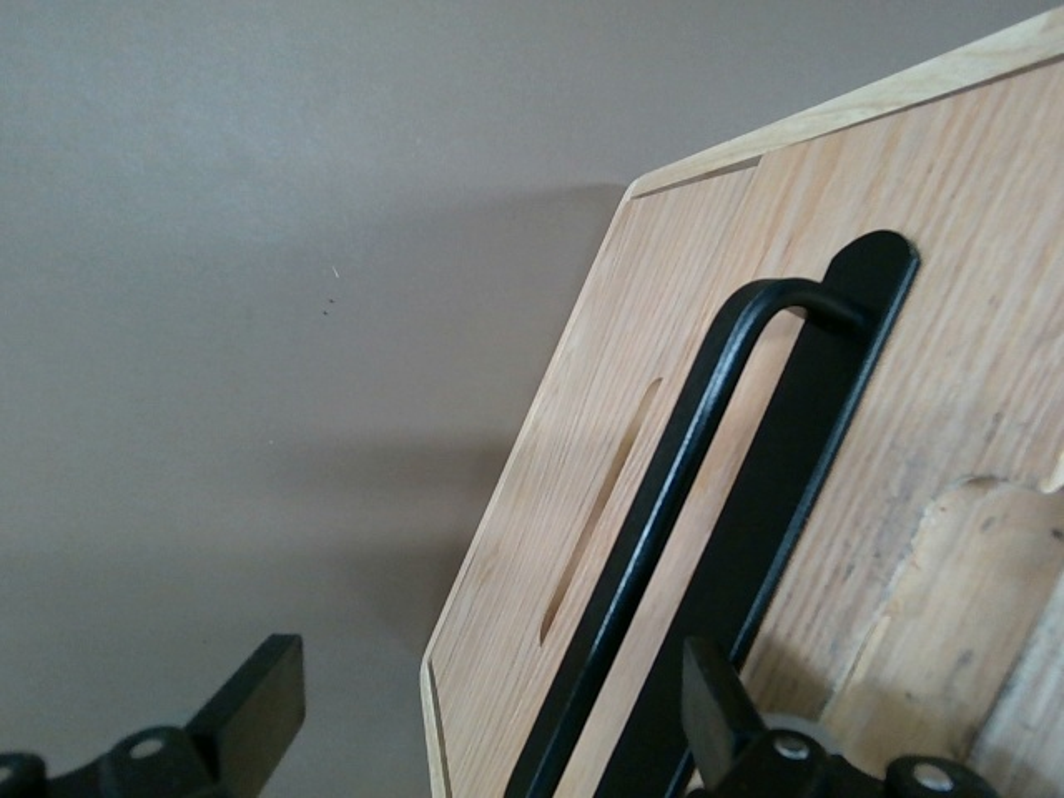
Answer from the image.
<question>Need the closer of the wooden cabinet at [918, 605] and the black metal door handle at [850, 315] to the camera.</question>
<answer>The wooden cabinet.</answer>
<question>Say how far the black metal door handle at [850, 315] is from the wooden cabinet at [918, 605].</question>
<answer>About 6.9 cm, straight-line.</answer>
